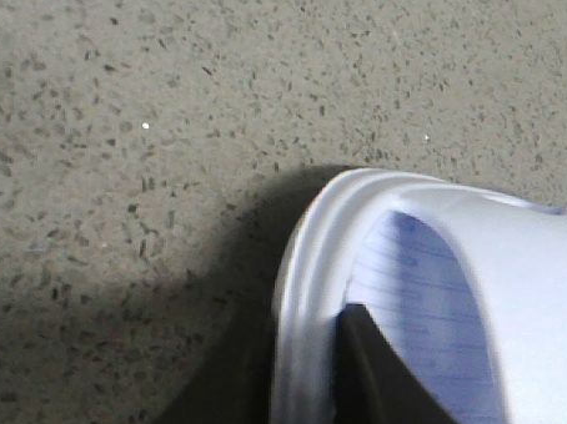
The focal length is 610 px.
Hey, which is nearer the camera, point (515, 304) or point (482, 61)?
point (515, 304)
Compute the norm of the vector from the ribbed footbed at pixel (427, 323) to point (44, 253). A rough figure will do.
0.08 m
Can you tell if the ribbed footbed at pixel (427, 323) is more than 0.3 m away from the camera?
nope
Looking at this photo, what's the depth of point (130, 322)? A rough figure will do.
0.13 m
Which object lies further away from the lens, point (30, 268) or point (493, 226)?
point (493, 226)
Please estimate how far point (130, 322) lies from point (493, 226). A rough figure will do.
0.08 m
